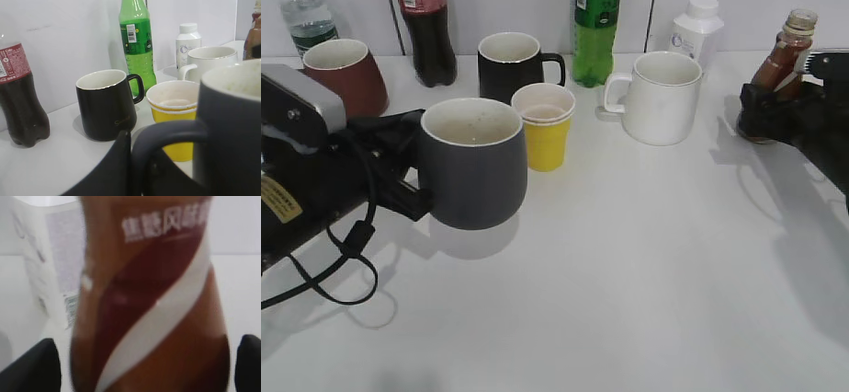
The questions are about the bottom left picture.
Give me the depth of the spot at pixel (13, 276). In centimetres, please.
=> 31.7 cm, roughly.
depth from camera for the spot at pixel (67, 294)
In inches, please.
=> Its depth is about 9.1 in.
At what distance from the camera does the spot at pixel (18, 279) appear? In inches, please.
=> 12.2 in from the camera.
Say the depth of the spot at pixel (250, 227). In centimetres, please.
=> Its depth is about 31.1 cm.
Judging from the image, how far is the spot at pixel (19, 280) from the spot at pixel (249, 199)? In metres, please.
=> Best guess: 0.233 m.
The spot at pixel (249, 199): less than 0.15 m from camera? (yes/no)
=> No.
